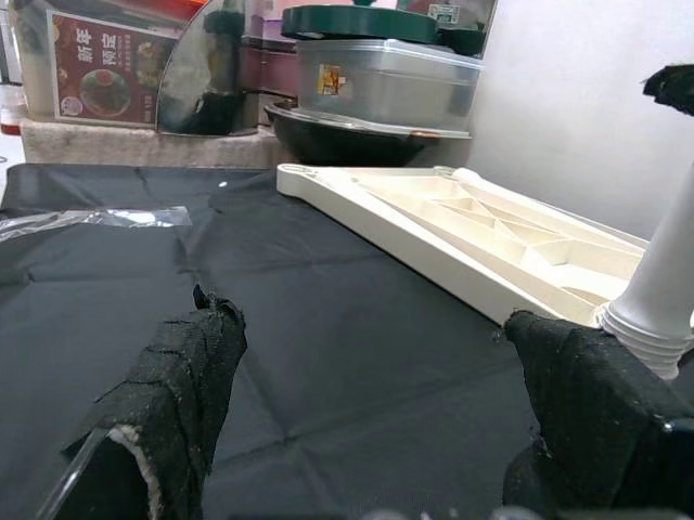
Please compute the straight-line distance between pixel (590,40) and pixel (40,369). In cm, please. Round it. 86 centimetres
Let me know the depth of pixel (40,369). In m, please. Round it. 0.24 metres
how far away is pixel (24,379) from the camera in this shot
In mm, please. 235 millimetres
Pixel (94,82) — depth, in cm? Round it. 83 centimetres
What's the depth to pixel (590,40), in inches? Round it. 28 inches
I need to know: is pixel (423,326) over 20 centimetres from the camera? yes
